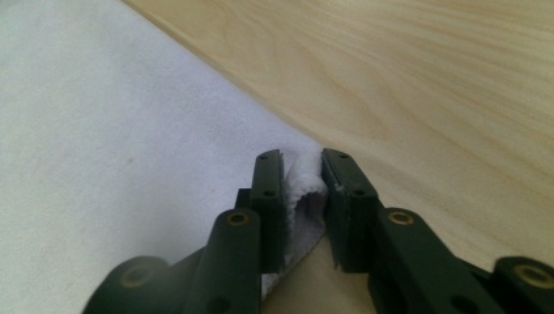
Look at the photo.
Operator: What's nearer the camera in this picture, the spot at x=298, y=139 or the spot at x=220, y=73?
Robot: The spot at x=298, y=139.
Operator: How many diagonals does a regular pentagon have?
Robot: A regular pentagon has five diagonals.
Operator: Compare the depth of the spot at x=529, y=151 and the cloth at pixel x=119, y=131; which is closer to the camera?
Robot: The spot at x=529, y=151.
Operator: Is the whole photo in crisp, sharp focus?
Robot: No, the photo looks somewhat soft and hazy.
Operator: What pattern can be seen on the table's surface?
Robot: It has a light wood grain with curved, flowing lines.
Operator: Out of the spot at x=65, y=234 and the spot at x=178, y=63, which one is the farther away?
Robot: The spot at x=178, y=63.
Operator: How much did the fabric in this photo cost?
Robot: Can't tell from the photo.
